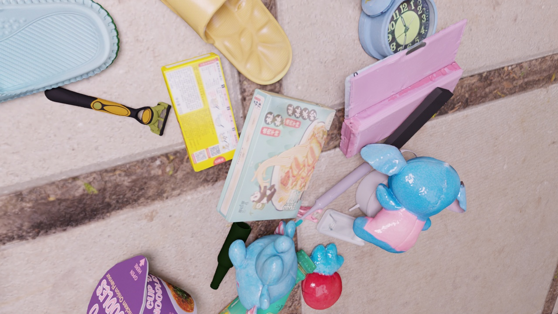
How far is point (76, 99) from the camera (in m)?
0.487
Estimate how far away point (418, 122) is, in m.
0.681
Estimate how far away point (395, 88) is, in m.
0.624
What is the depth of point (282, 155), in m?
0.586
